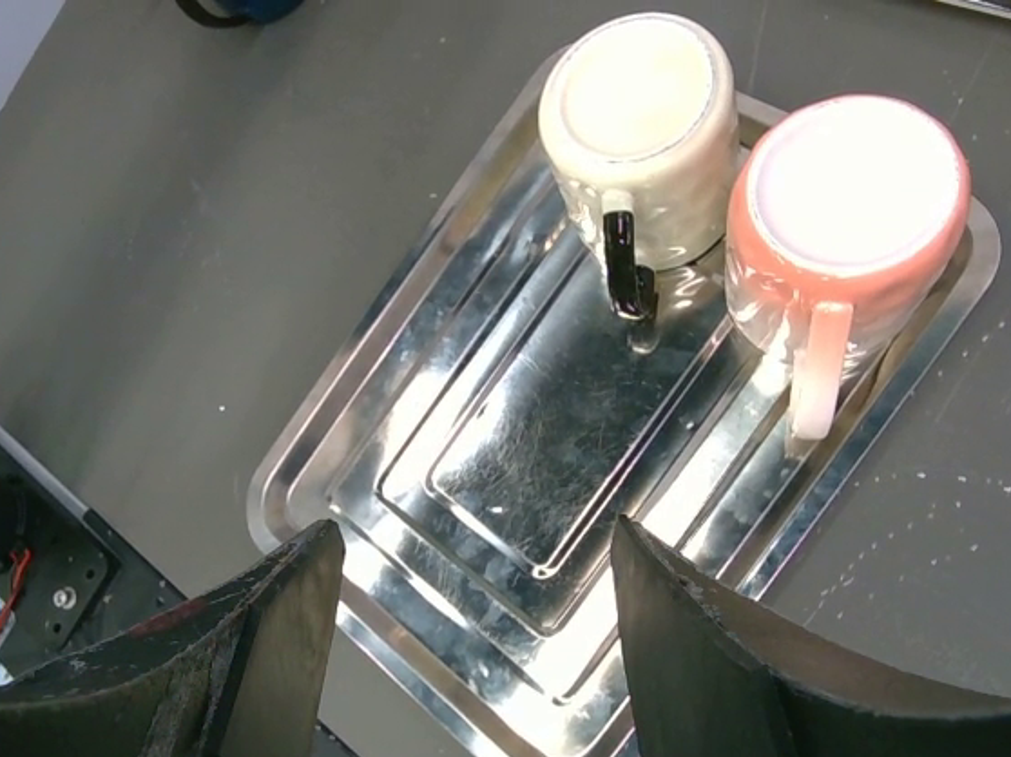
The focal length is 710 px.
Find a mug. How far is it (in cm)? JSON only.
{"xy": [850, 194], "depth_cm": 25.7}
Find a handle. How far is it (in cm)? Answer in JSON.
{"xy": [818, 363], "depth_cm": 27.5}
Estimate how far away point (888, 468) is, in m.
0.318
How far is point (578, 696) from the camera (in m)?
0.343
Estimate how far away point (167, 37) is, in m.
0.524
